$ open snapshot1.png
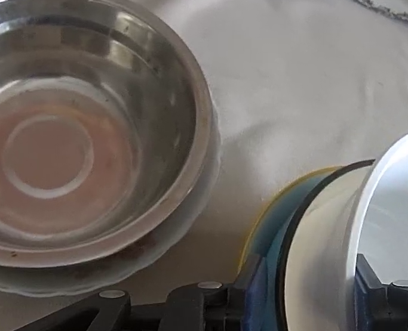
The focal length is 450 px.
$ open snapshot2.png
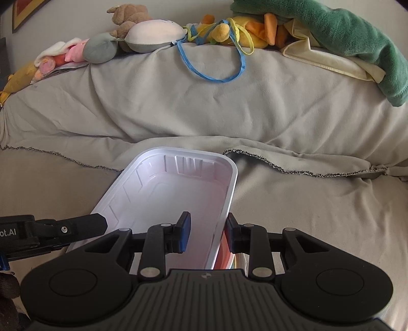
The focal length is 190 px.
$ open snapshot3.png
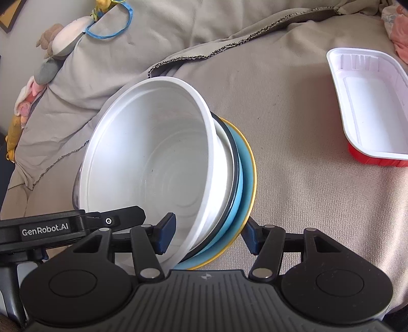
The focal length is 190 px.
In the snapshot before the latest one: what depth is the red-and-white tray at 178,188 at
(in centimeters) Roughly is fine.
19 centimetres
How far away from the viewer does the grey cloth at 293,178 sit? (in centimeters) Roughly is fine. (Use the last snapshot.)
18 centimetres
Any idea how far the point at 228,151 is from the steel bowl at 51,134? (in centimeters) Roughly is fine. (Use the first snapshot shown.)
11 centimetres
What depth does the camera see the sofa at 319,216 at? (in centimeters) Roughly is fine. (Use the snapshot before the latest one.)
32 centimetres
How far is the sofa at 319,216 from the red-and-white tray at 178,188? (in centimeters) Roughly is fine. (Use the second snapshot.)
29 centimetres
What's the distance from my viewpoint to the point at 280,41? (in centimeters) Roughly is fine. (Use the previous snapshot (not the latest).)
37 centimetres
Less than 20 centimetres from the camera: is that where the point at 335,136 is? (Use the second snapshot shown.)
No
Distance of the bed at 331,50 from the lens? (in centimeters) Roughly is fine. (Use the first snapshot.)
39 centimetres
